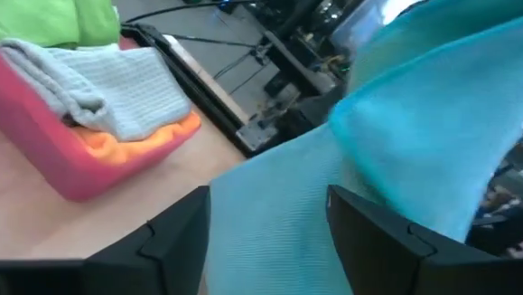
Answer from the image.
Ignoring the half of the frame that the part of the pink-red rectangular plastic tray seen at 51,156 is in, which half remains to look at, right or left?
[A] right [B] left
A

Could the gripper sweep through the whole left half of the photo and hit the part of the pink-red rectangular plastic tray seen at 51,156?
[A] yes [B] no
A

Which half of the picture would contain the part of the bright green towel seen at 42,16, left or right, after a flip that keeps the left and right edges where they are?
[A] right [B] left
B

